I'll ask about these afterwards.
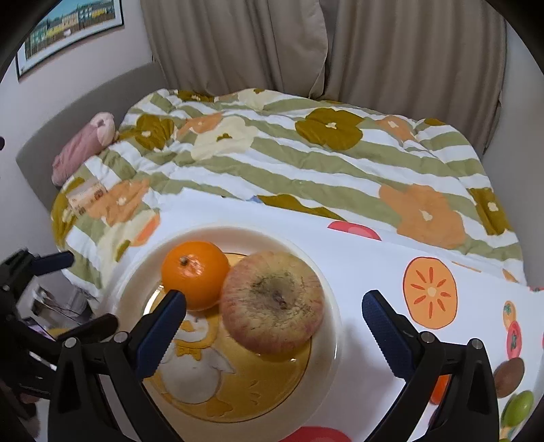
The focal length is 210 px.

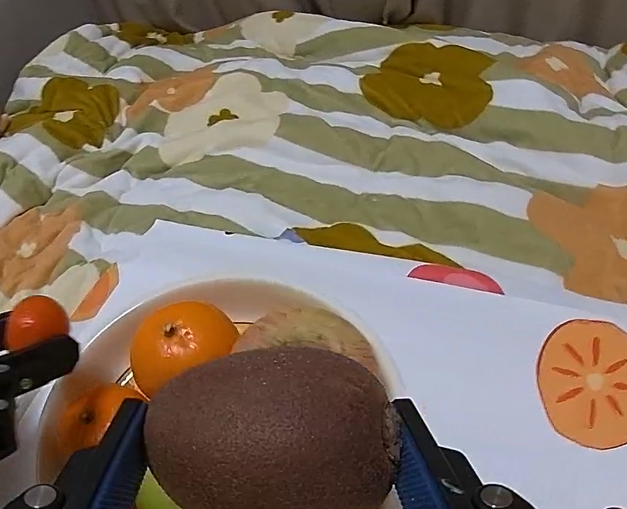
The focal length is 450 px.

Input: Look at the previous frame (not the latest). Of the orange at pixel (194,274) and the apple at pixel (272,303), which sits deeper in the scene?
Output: The orange
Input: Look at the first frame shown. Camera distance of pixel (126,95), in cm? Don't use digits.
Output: Seventy-seven centimetres
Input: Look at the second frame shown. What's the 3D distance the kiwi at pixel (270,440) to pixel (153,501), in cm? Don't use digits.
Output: Eleven centimetres
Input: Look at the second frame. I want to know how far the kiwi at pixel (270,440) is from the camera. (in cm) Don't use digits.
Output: Nine centimetres
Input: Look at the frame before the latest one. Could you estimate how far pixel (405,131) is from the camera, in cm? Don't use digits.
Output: Seventy-one centimetres
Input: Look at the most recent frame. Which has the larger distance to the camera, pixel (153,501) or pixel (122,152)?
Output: Pixel (122,152)
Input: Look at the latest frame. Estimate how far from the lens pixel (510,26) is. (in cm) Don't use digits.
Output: One hundred one centimetres
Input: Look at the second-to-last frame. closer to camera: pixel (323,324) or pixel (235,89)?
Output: Pixel (323,324)
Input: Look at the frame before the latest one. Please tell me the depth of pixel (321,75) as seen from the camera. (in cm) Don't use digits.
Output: Seventy-four centimetres
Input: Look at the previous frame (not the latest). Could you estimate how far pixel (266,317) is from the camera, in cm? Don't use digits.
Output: Eleven centimetres
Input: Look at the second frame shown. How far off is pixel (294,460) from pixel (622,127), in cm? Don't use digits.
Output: Seventy-seven centimetres
